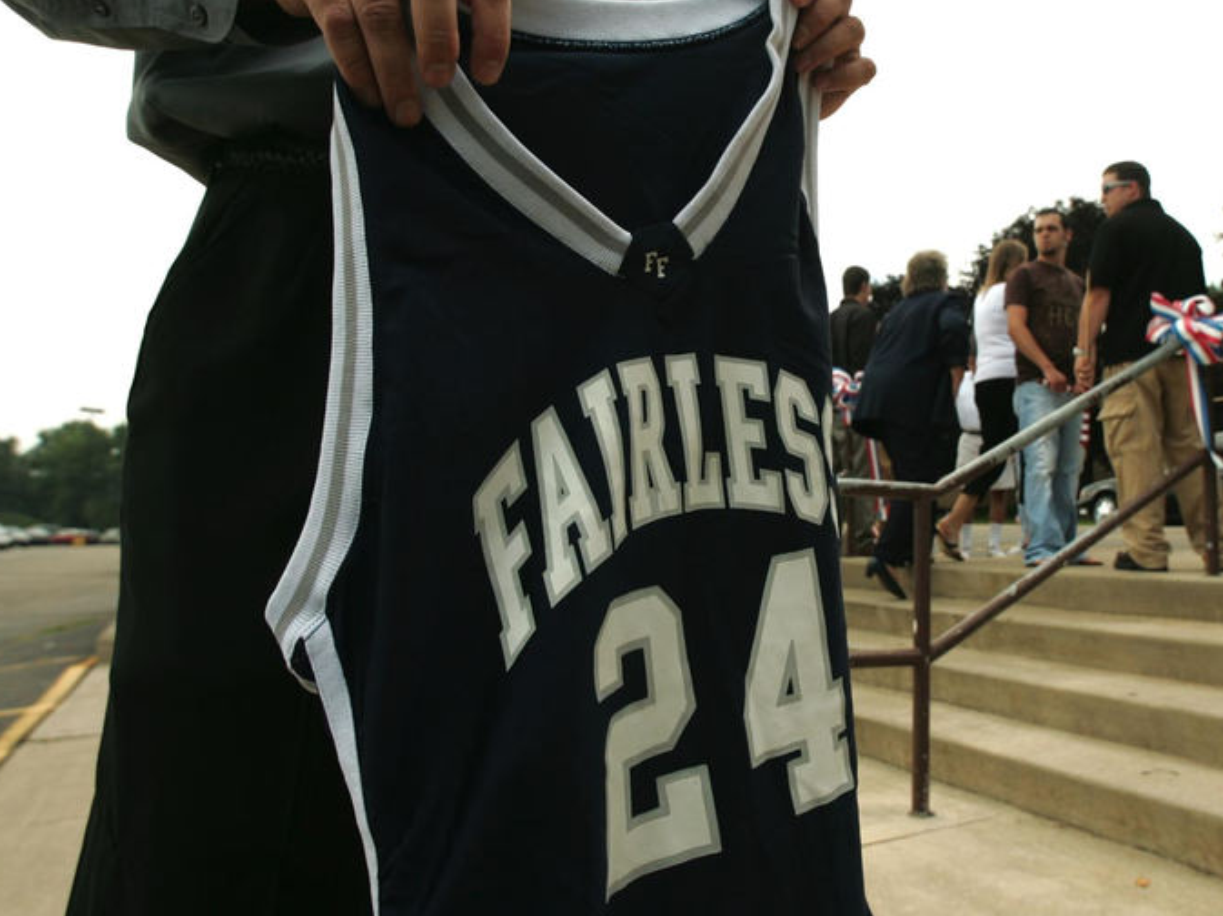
the metal handrail distance from lens: 14.5 feet
